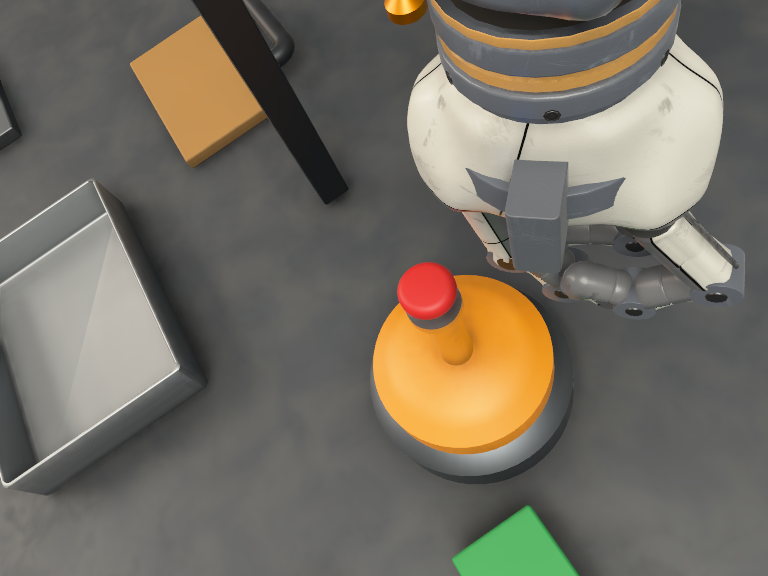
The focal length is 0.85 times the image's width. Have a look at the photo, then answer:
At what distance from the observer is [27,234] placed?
1.744ft

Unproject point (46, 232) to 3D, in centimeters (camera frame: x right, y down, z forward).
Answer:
(-27.7, -4.6, 54.0)

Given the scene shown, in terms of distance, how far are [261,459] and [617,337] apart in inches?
9.45

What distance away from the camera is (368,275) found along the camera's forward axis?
1.534 ft

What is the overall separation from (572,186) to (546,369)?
181mm

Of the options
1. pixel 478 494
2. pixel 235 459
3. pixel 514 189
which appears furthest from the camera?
pixel 235 459

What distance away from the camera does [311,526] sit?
40.4 cm

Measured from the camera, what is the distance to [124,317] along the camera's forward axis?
506 millimetres

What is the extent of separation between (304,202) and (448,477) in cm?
24.0

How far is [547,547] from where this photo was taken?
0.33 metres

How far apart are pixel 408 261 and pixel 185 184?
21.5 cm

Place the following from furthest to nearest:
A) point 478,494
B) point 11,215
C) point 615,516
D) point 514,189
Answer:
point 11,215, point 478,494, point 615,516, point 514,189

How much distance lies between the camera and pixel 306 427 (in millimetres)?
432

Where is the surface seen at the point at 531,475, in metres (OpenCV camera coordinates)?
(0.086, 0.109, 0.383)

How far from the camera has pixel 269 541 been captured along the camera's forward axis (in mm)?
407

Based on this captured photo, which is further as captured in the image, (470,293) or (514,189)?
(470,293)

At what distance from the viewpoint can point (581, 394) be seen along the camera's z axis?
0.39 metres

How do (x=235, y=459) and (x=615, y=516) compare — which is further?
(x=235, y=459)

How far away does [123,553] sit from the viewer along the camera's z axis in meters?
0.43

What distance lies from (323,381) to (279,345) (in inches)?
1.76

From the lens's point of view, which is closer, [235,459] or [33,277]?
[235,459]

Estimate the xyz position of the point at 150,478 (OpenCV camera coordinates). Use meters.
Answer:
(-0.159, 0.130, 0.446)
